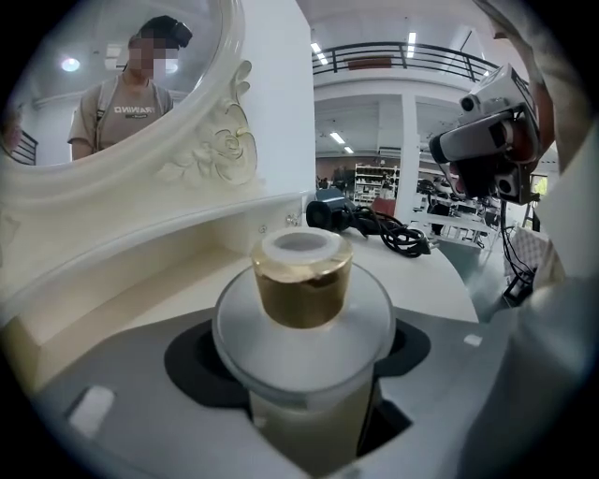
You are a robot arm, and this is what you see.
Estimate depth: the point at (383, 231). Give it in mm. 225 mm.
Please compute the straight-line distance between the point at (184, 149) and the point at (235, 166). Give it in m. 0.104 m.
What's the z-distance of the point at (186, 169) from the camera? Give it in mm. 183 mm.
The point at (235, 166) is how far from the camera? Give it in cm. 25.8 cm.
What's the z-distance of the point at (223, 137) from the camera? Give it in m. 0.216 m.
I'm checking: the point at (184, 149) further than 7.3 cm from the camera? Yep.
